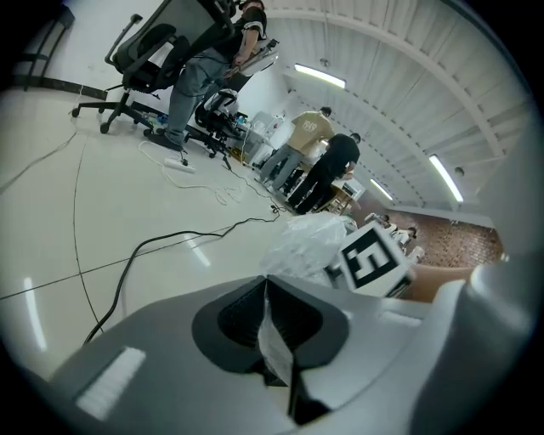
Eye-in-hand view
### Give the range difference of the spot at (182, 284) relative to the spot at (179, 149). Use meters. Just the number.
-0.64

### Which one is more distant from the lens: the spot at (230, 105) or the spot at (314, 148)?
spot at (314, 148)

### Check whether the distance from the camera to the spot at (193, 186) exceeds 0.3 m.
yep

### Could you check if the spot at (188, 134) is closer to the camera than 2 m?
yep

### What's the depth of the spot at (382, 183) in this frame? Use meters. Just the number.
4.06

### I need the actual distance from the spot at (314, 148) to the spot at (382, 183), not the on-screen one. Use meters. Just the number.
4.40

